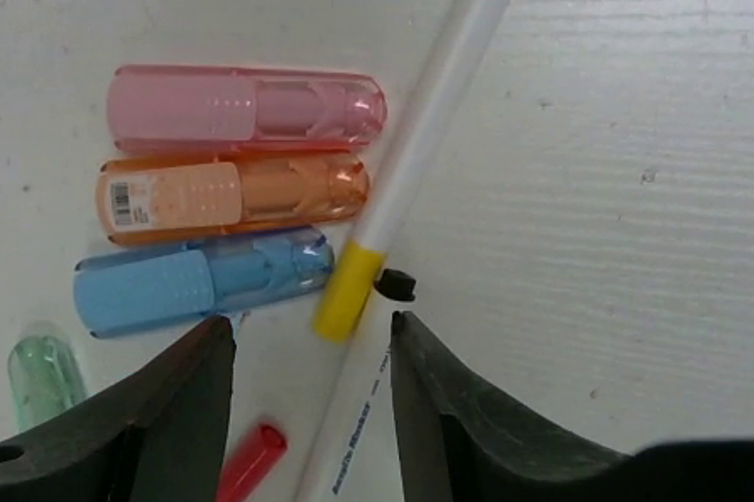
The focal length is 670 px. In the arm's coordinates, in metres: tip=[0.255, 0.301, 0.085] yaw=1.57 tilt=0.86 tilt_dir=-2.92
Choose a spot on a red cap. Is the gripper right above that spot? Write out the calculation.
Red cap: at (261, 448)
Spot straight below the gripper: (360, 298)
Error right in the image ≈ -0.034 m
Error up in the image ≈ -0.049 m
Image right, in the arm's axes = (cos(yaw), sin(yaw)) = (cos(1.57), sin(1.57)) = (0.001, 1.000)
Image up, in the arm's axes = (-sin(yaw), cos(yaw)) = (-1.000, 0.001)
Move = error right · image right + error up · image up = -0.034 · (0.001, 1.000) + (-0.049) · (-1.000, 0.001) = (0.049, -0.034) m
New position = tip + move = (0.255, 0.301) + (0.049, -0.034) = (0.304, 0.267) m
Distance to move = √(0.049² + (-0.034)²) = 0.060 m
Lined up (within 0.02 m)? 0.060 ≥ 0.02, so no
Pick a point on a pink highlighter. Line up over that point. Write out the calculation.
Pink highlighter: at (159, 105)
Spot straight below the gripper: (360, 298)
Error right in the image ≈ -0.058 m
Error up in the image ≈ 0.058 m
Image right, in the arm's axes = (cos(yaw), sin(yaw)) = (cos(1.57), sin(1.57)) = (0.001, 1.000)
Image up, in the arm's axes = (-sin(yaw), cos(yaw)) = (-1.000, 0.001)
Move = error right · image right + error up · image up = -0.058 · (0.001, 1.000) + 0.058 · (-1.000, 0.001) = (-0.058, -0.058) m
New position = tip + move = (0.255, 0.301) + (-0.058, -0.058) = (0.197, 0.243) m
Distance to move = √((-0.058)² + (-0.058)²) = 0.082 m
Already lined up (within 0.02 m)? 0.082 ≥ 0.02, so no
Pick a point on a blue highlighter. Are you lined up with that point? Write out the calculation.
Blue highlighter: at (149, 288)
Spot straight below the gripper: (360, 298)
Error right in the image ≈ -0.066 m
Error up in the image ≈ 0.003 m
Image right, in the arm's axes = (cos(yaw), sin(yaw)) = (cos(1.57), sin(1.57)) = (0.001, 1.000)
Image up, in the arm's axes = (-sin(yaw), cos(yaw)) = (-1.000, 0.001)
Move = error right · image right + error up · image up = -0.066 · (0.001, 1.000) + 0.003 · (-1.000, 0.001) = (-0.003, -0.066) m
New position = tip + move = (0.255, 0.301) + (-0.003, -0.066) = (0.252, 0.235) m
Distance to move = √((-0.003)² + (-0.066)²) = 0.066 m
Lined up (within 0.02 m)? 0.066 ≥ 0.02, so no
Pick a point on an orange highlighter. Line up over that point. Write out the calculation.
Orange highlighter: at (159, 198)
Spot straight below the gripper: (360, 298)
Error right in the image ≈ -0.060 m
Error up in the image ≈ 0.031 m
Image right, in the arm's axes = (cos(yaw), sin(yaw)) = (cos(1.57), sin(1.57)) = (0.001, 1.000)
Image up, in the arm's axes = (-sin(yaw), cos(yaw)) = (-1.000, 0.001)
Move = error right · image right + error up · image up = -0.060 · (0.001, 1.000) + 0.031 · (-1.000, 0.001) = (-0.031, -0.060) m
New position = tip + move = (0.255, 0.301) + (-0.031, -0.060) = (0.224, 0.241) m
Distance to move = √((-0.031)² + (-0.060)²) = 0.068 m
Already lined up (within 0.02 m)? 0.068 ≥ 0.02, so no
